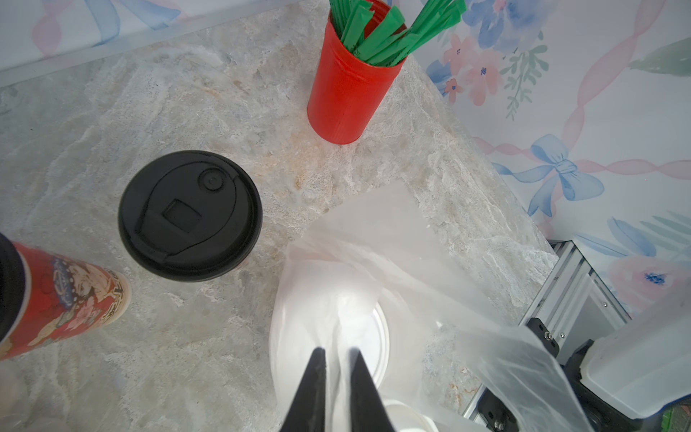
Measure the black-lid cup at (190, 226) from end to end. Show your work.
Actual span ≈ 8.3 cm
Opposite edges: (190, 151), (190, 281)
Span in the image = 281 − 151 = 130 px
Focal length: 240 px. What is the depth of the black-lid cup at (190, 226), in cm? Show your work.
Distance = focal length × actual span ÷ span in the image = 240 × 8.3 ÷ 130 = 15.3 cm
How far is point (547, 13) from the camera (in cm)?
38.5
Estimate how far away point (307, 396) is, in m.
0.069
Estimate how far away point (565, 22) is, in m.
0.376
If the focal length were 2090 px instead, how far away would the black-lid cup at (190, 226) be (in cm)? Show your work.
Distance = focal length × actual span ÷ span in the image = 2090 × 8.3 ÷ 130 = 133.4 cm
